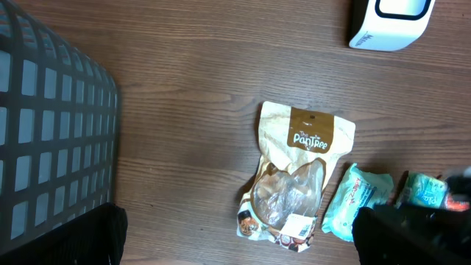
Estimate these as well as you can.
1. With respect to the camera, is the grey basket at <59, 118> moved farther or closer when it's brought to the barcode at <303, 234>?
farther
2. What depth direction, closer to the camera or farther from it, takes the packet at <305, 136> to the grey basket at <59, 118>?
closer
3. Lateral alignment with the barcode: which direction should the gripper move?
right
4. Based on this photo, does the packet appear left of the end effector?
no
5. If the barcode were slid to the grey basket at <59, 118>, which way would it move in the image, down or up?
up
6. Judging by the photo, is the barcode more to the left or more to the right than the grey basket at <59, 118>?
right
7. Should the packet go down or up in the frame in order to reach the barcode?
down
